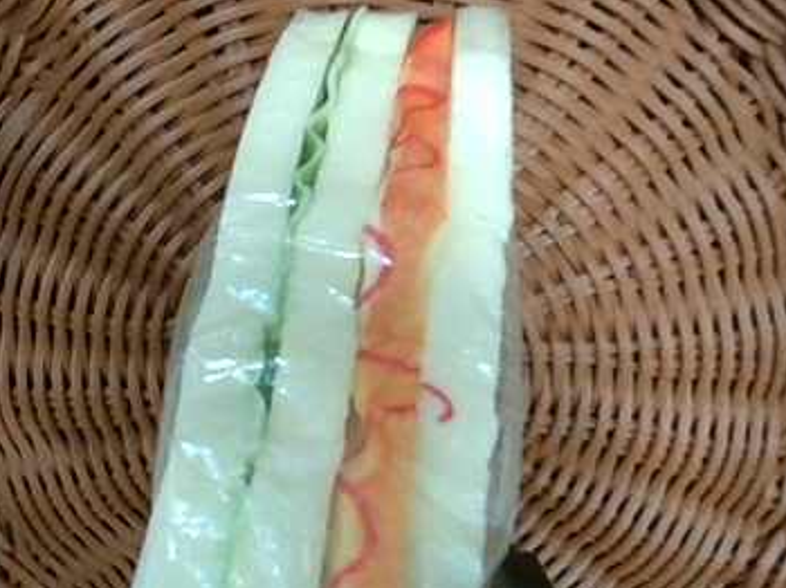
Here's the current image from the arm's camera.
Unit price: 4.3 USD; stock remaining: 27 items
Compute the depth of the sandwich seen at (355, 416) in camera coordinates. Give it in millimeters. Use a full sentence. Along the camera's viewing axis, the sandwich seen at (355, 416) is 132 mm out.
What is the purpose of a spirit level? A spirit level is used to check whether a surface is perfectly horizontal or vertical.
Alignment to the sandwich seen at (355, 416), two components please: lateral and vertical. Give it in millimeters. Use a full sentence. Lining up the fingers on the sandwich seen at (355, 416) means moving them 18 mm right and 38 mm up.
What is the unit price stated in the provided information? 4.3 USD
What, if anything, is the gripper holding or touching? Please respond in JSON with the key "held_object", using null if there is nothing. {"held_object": null}
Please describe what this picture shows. The picture shows a layered sandwich in clear plastic wrapping, with green and orange fillings, lying on a brown wicker basket.
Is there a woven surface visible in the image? Yes, there is.
